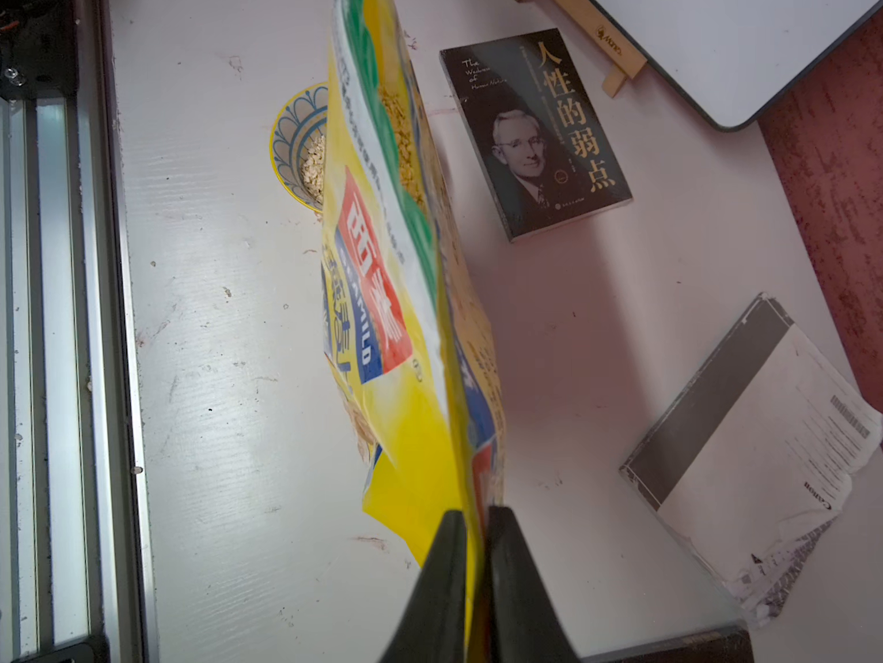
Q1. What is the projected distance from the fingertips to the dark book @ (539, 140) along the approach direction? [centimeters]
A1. About 38.3cm.

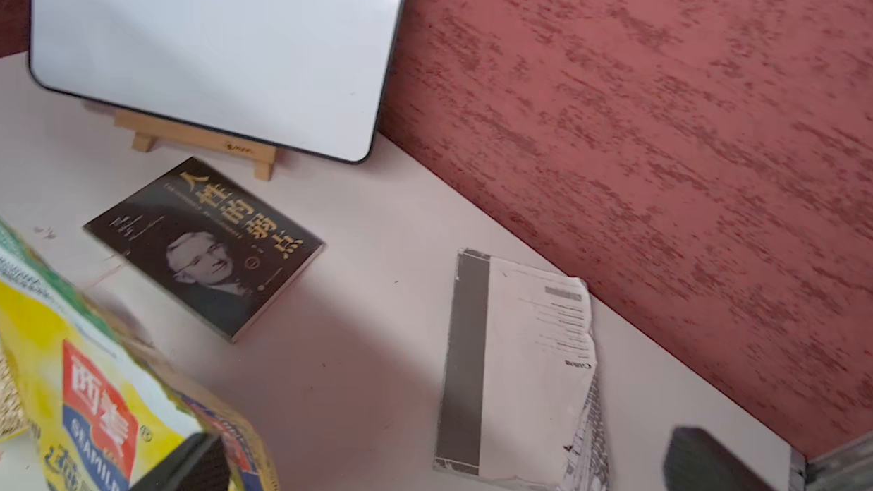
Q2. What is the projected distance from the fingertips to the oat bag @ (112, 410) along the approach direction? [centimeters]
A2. About 10.1cm.

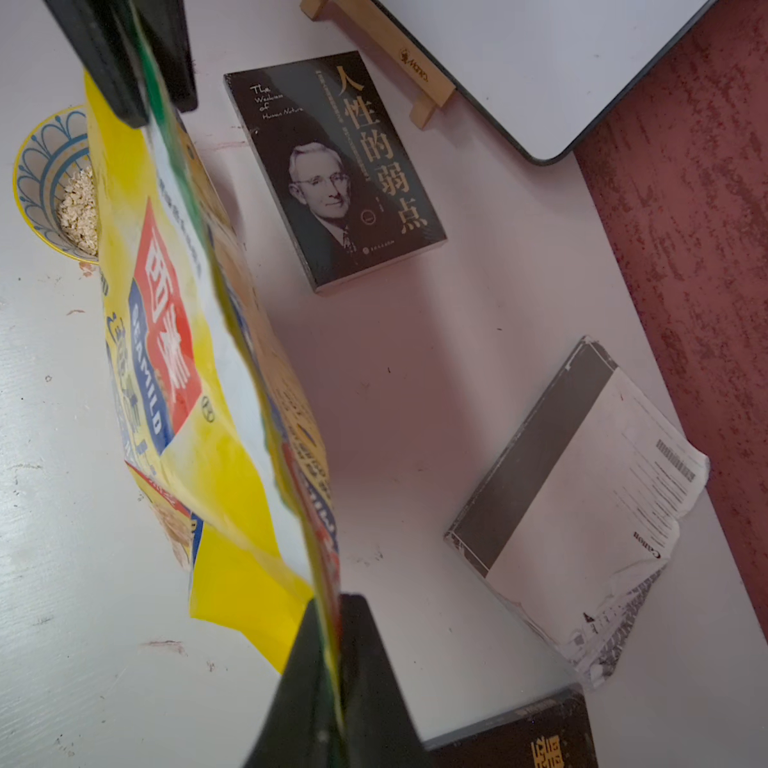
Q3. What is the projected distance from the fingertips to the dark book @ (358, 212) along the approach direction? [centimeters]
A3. About 36.4cm.

